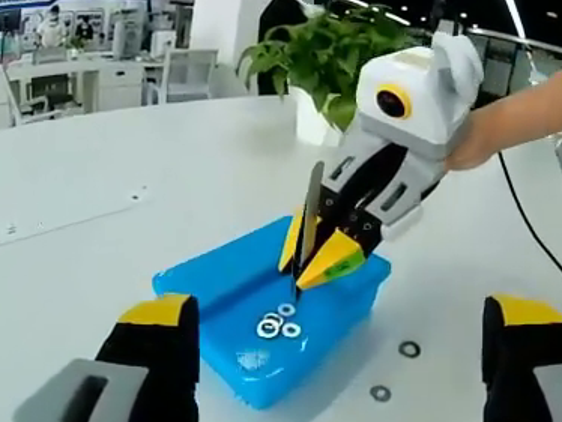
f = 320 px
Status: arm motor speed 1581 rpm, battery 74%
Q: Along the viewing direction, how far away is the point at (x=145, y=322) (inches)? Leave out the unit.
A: 3.6
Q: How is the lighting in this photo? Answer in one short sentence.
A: The scene is brightly lit.
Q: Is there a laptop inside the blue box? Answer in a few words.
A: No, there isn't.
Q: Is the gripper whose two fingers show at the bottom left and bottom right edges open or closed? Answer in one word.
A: Open
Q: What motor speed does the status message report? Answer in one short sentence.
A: The arm motor speed is 1581 rpm.
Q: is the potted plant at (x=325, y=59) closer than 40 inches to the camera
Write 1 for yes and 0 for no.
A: 1
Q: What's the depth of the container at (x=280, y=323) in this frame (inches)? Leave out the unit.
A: 10.4
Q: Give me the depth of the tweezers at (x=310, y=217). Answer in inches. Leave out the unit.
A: 8.3
